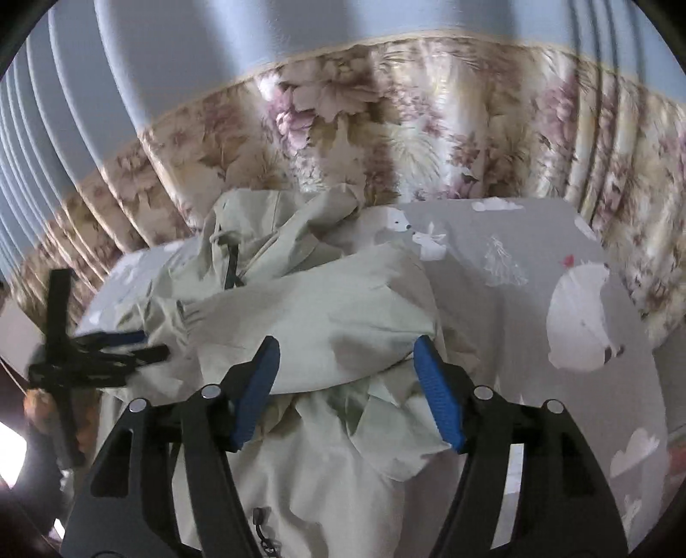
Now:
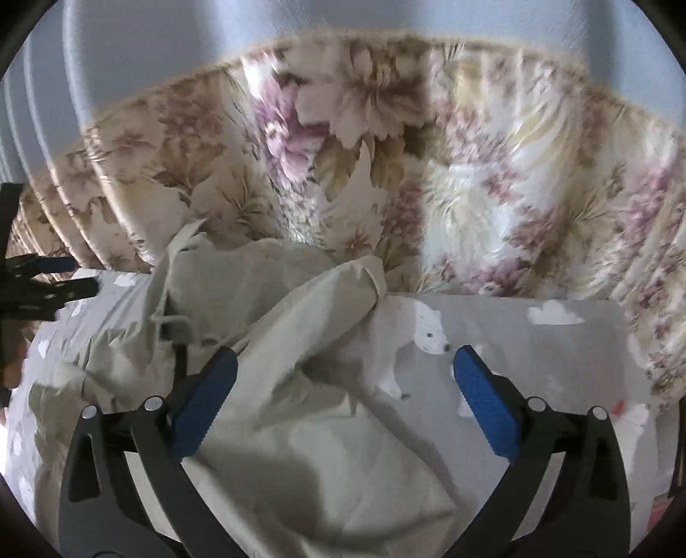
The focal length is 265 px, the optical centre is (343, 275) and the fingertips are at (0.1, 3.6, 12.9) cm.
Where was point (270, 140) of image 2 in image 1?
[279, 125]
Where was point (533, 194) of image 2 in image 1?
[454, 125]
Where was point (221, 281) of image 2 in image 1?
[258, 207]
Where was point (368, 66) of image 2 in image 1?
[334, 69]
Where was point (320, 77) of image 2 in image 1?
[305, 82]
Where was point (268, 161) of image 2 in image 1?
[279, 140]
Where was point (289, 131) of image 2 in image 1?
[291, 116]
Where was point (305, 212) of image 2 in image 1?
[308, 168]
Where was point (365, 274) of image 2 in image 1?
[348, 189]
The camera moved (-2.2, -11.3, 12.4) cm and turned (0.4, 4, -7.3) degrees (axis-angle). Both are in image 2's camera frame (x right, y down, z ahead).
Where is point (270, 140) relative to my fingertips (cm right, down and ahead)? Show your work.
In image 1: (279, 125)
Lens distortion: too large to triangulate
Depth: about 23.2 cm
Right of the camera: about -7.2 cm
Down from the camera: about -13.3 cm
Offset = (right, down, depth) - fingertips = (-7.2, -13.3, 23.2) - (0.1, 3.6, 12.9) = (-7.3, -16.9, 10.3) cm
Between the fingers? no
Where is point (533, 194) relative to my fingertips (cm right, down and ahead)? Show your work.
In image 1: (454, 125)
Lens distortion: too large to triangulate
Depth: about 20.4 cm
Right of the camera: about 18.8 cm
Down from the camera: about -8.0 cm
Offset = (right, down, depth) - fingertips = (18.8, -8.0, 20.4) - (0.1, 3.6, 12.9) = (18.7, -11.6, 7.5) cm
Between the fingers? no
